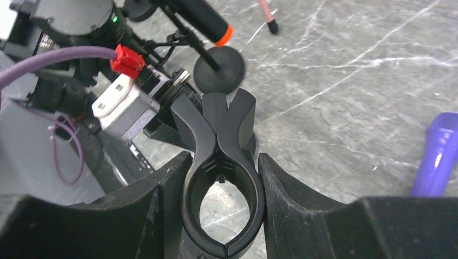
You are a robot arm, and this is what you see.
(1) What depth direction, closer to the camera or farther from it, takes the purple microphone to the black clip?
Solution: closer
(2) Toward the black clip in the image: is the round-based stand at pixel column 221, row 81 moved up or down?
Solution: down
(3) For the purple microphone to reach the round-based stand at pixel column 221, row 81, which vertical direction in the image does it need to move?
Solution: up
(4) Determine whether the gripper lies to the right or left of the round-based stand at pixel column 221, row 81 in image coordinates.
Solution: right
